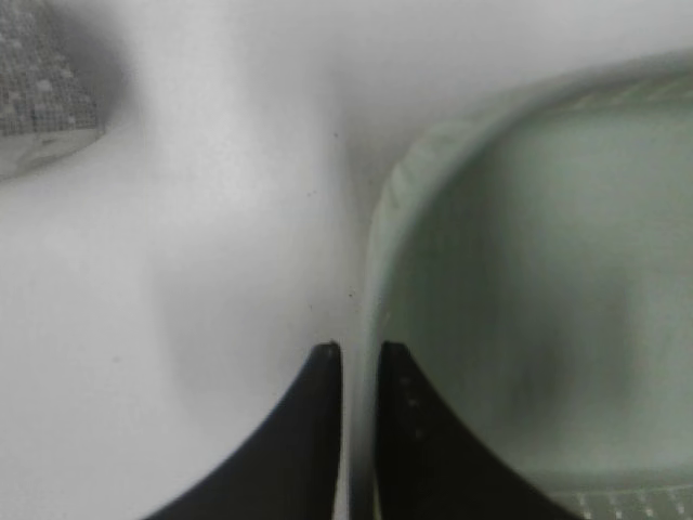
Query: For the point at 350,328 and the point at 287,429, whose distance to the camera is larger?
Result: The point at 350,328
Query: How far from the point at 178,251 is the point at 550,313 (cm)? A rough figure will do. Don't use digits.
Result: Eleven centimetres
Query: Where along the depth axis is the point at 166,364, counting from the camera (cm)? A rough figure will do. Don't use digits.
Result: Seventeen centimetres
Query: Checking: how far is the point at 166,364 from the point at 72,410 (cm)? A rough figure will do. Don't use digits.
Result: Three centimetres
